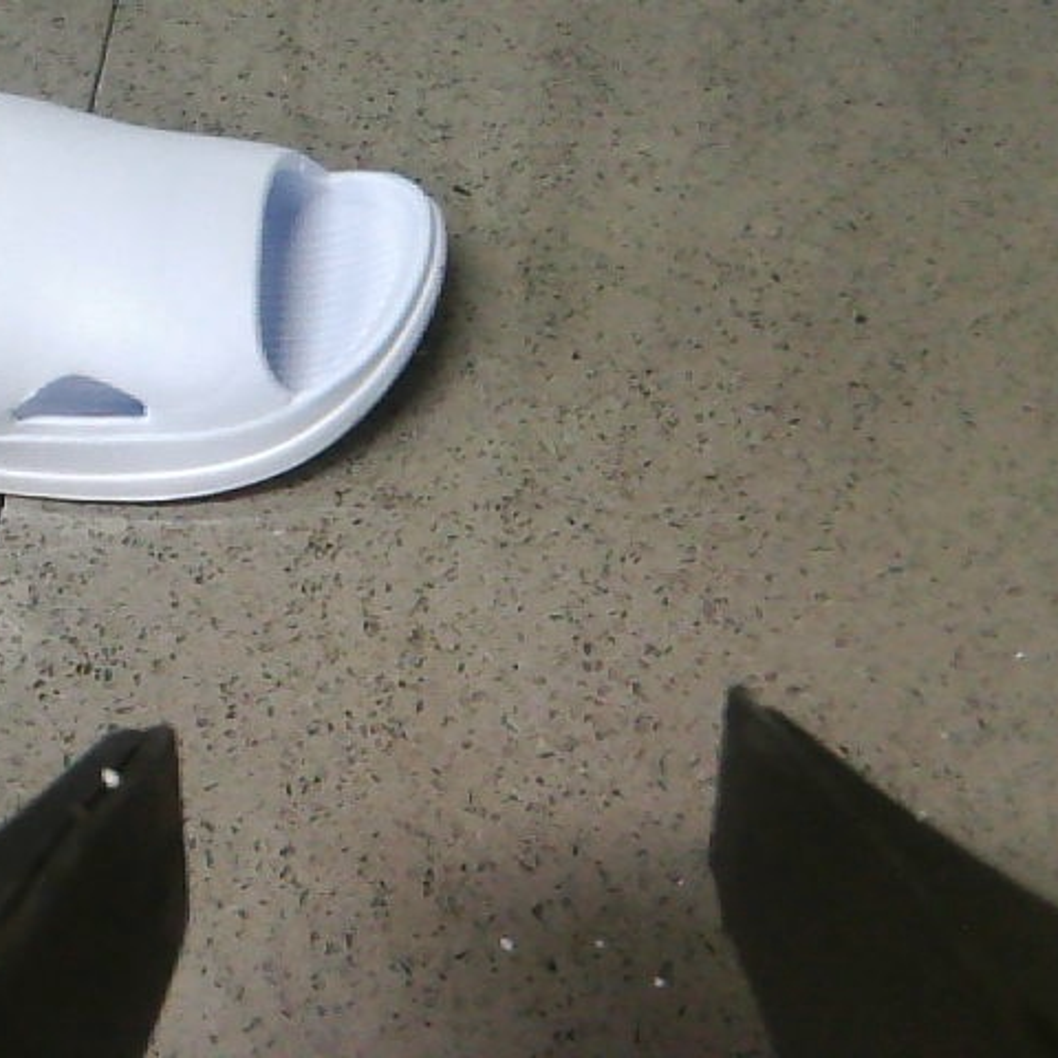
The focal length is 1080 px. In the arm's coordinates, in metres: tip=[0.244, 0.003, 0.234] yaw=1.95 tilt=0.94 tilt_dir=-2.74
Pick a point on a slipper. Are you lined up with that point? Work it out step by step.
Slipper: at (93, 307)
Going straight down, the gripper lands at: (475, 1002)
Gap right in the picture: about -0.085 m
Gap up in the picture: about 0.147 m
Picture right, in the arm's axes = (cos(yaw), sin(yaw)) = (cos(1.95), sin(1.95)) = (-0.370, 0.929)
Picture up, in the arm's axes = (-sin(yaw), cos(yaw)) = (-0.929, -0.370)
Move = gap right * picture right + gap up * picture up = -0.085 * (-0.370, 0.929) + 0.147 * (-0.929, -0.370) = (-0.105, -0.133) m
Target = tip + move = (0.244, 0.003) + (-0.105, -0.133) = (0.139, -0.130) m
Length of the move = sqrt((-0.105)^2 + (-0.133)^2) = 0.169 m
Lined up (within 0.02 m)? 0.169 >= 0.02, so no
